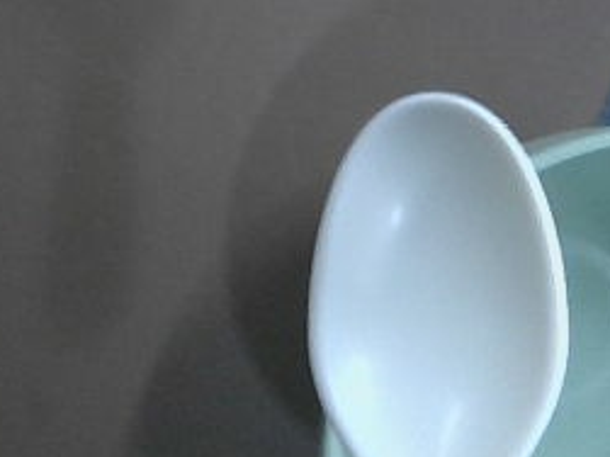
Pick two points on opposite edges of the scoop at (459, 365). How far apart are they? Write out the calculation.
True size: about 3.5 cm
Opposite edges: (312, 365), (565, 365)
Size in the image = 565 - 312 = 253 px
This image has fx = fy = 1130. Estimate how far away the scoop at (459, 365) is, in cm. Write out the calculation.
Distance = focal length * true size / size in the image = 1130 * 3.5 / 253 = 15.6 cm
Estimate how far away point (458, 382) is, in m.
0.153
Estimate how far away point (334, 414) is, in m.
0.154
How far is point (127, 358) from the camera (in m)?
0.279
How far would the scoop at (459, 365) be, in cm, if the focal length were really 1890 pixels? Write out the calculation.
Distance = focal length * true size / size in the image = 1890 * 3.5 / 253 = 26.1 cm
